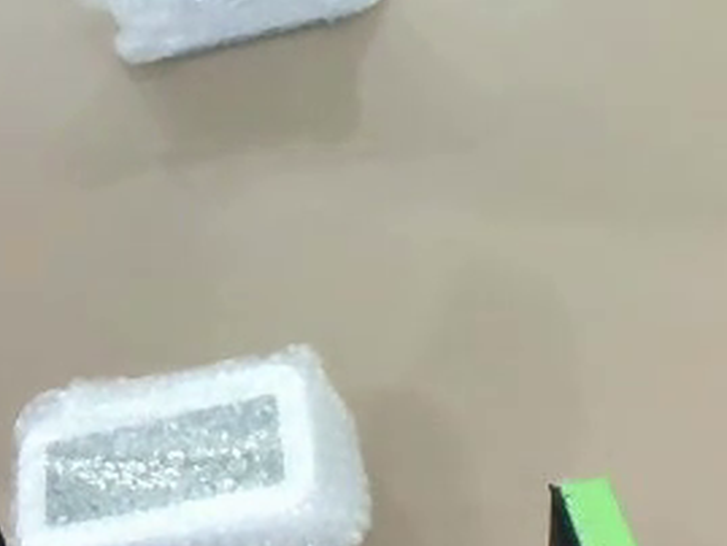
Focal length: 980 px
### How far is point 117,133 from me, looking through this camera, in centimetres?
55.9 cm.

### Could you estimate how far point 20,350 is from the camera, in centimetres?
49.7 cm.

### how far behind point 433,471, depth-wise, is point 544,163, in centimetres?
7.7 cm.

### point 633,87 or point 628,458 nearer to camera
Point 628,458.

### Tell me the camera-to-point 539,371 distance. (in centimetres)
48.0 cm.

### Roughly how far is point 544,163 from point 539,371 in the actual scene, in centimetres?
12.3 cm.

